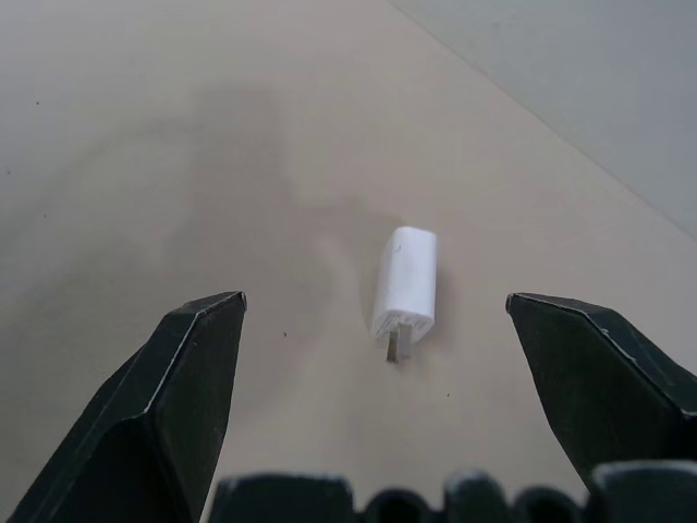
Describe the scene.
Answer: A small white charger with metal prongs lies on a plain beige surface. Two dark gripper fingers reach in from the lower left and right, on either side of it. Soft shadows fall across the surface, and a paler grey area fills the upper right corner.
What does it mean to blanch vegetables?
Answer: Boil briefly, then cool in ice water
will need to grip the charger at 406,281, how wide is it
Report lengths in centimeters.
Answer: 3.0
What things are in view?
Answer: A white plug-in charger, dark gripper fingers, a beige surface
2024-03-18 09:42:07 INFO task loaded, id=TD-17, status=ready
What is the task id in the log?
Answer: TD-17
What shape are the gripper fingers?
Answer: Angular and wedge-like
